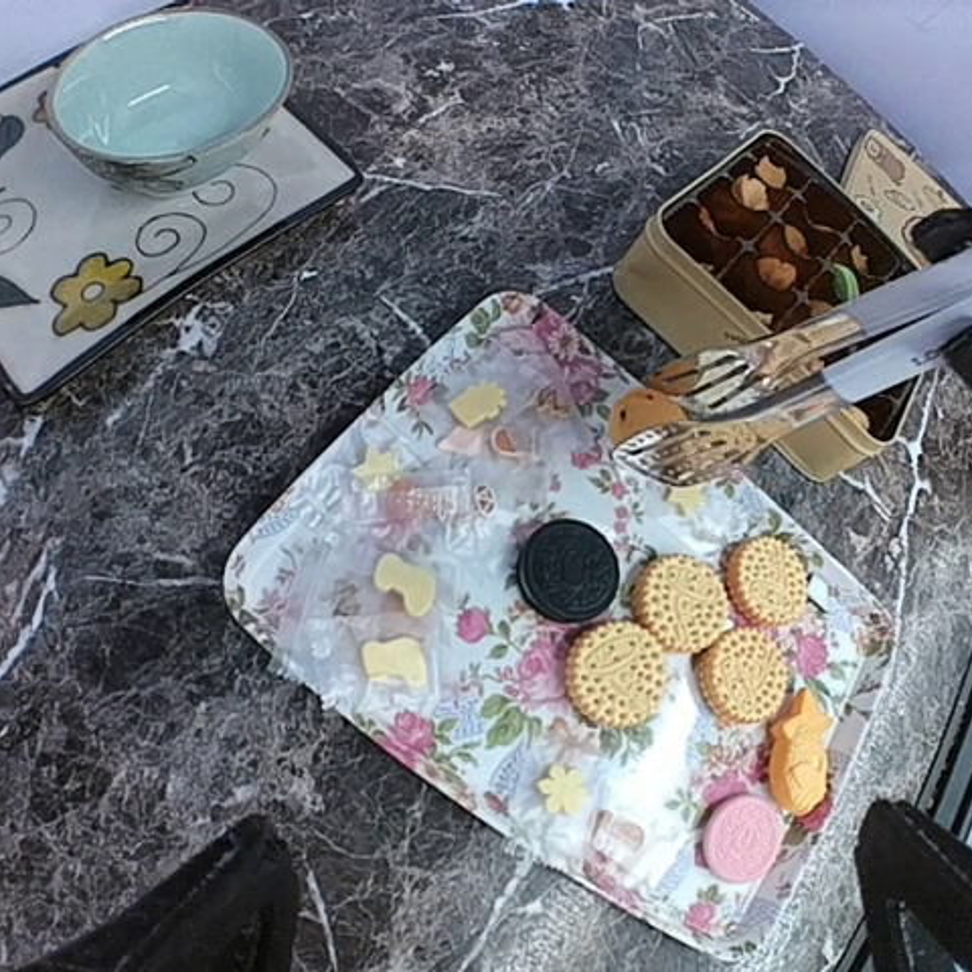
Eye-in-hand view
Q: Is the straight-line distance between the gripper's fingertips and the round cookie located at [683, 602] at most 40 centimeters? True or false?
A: true
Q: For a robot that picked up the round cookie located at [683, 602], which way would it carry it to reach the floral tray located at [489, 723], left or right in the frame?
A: left
